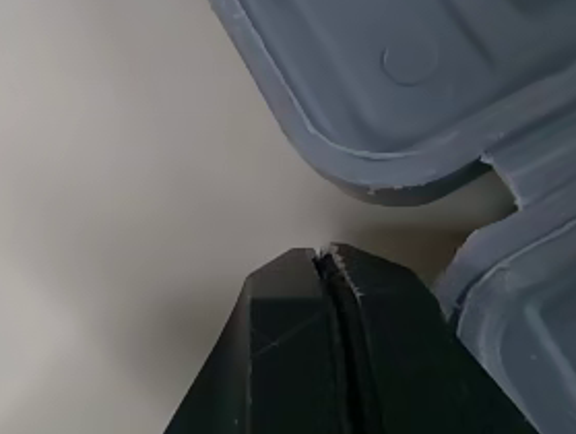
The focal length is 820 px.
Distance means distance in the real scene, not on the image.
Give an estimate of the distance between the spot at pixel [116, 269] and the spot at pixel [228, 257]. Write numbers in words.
Two centimetres
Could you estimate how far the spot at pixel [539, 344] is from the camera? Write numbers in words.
Nine centimetres
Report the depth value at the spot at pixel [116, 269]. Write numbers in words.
Twelve centimetres
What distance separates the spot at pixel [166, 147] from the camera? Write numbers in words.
Twelve centimetres
